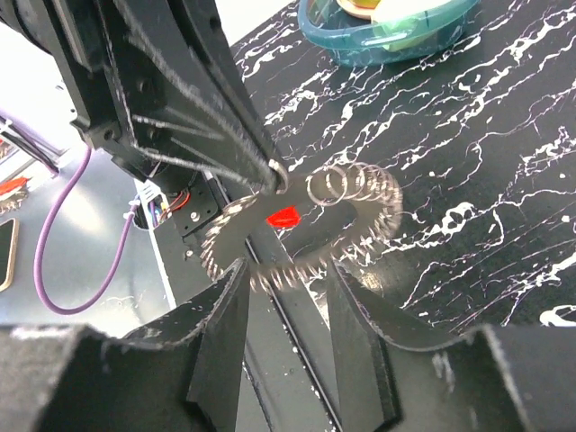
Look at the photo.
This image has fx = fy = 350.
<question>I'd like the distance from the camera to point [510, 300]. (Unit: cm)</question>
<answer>33 centimetres.</answer>
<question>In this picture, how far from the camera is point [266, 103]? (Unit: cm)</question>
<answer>57 centimetres.</answer>
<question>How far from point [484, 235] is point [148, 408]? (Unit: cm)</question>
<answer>38 centimetres.</answer>
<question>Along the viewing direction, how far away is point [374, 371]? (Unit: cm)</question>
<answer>6 centimetres.</answer>
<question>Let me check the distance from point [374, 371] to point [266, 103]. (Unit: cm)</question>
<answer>56 centimetres.</answer>
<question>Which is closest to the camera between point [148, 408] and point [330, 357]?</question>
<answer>Point [148, 408].</answer>
